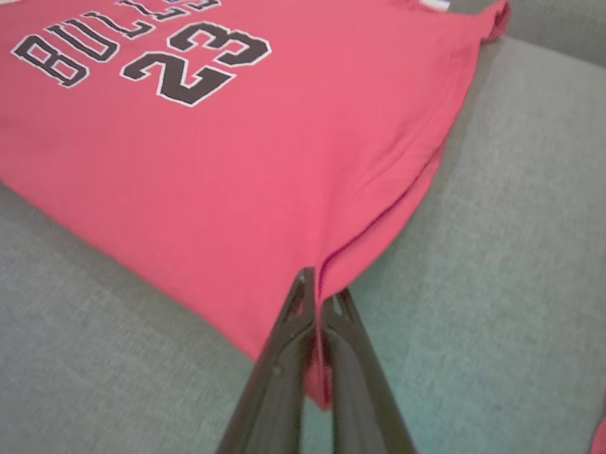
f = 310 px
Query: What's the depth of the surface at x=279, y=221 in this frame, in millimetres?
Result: 154 mm
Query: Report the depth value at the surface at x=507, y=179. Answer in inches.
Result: 7.0 in
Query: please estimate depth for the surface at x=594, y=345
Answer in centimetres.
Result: 13.6 cm
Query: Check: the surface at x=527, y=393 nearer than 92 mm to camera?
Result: No
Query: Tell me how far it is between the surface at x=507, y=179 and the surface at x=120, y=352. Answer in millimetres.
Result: 231 mm
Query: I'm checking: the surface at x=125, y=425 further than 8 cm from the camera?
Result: Yes
